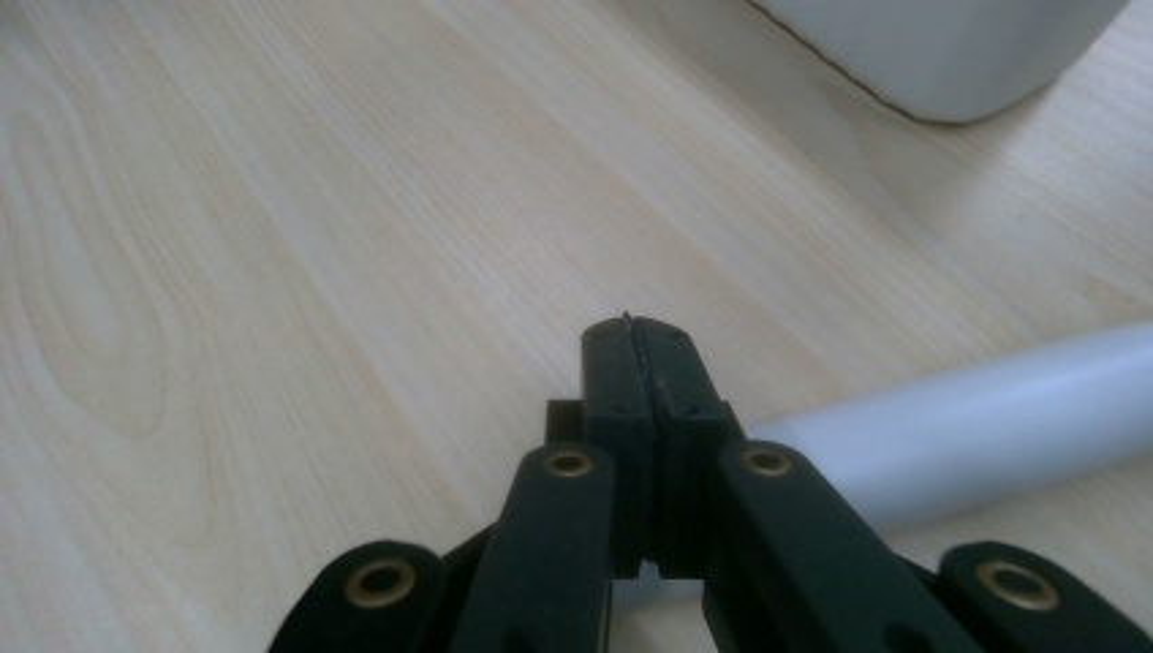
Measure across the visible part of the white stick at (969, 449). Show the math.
Actual span ≈ 2.6 cm
Edge pixels: (949, 375), (983, 501)
Span in the image = √((983 - 949)² + (501 - 375)²) = 131 px
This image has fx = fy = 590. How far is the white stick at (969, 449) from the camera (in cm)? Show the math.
Depth = focal length × actual span / span in the image = 590 × 2.6 / 131 = 11.7 cm
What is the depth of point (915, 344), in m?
0.137
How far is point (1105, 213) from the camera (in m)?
0.152
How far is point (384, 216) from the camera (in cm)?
15.8
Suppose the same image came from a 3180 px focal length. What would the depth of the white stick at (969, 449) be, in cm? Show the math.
Depth = focal length × actual span / span in the image = 3180 × 2.6 / 131 = 63.1 cm
